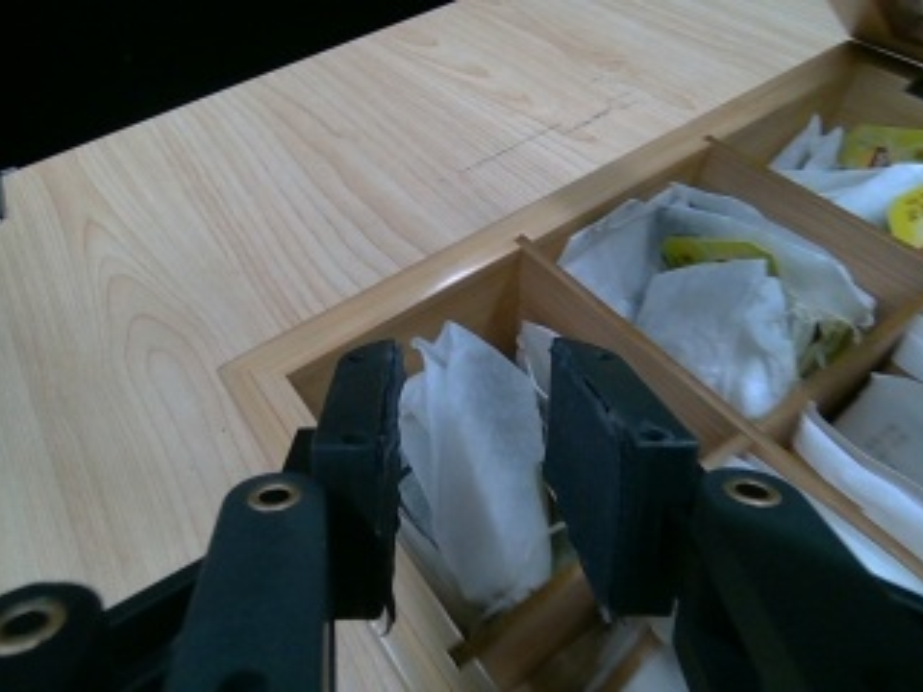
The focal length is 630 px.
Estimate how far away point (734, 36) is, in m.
0.358
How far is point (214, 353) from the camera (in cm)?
24.0
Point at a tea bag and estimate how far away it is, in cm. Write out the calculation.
Pixel: (468, 413)
Edges: (465, 328), (482, 608)
Size in the image = √((482 − 465)² + (608 − 328)²) = 281 px
Actual size ≈ 5.9 cm
Distance = focal length × actual size / size in the image = 630 × 5.9 / 281 = 13.2 cm
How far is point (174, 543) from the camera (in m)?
0.193
